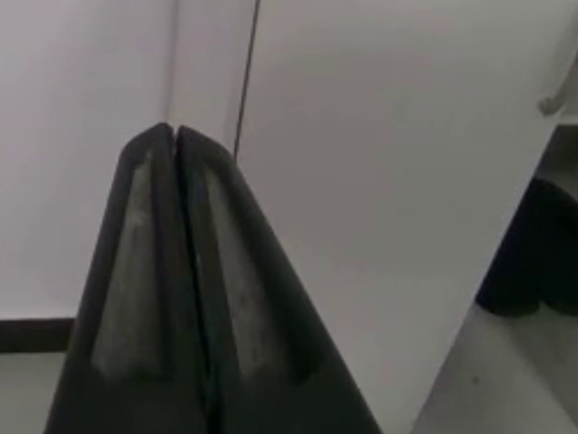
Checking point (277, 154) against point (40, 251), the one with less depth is point (277, 154).
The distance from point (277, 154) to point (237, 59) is 93 mm.
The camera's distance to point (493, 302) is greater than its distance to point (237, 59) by 271 mm.
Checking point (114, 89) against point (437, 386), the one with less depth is point (114, 89).
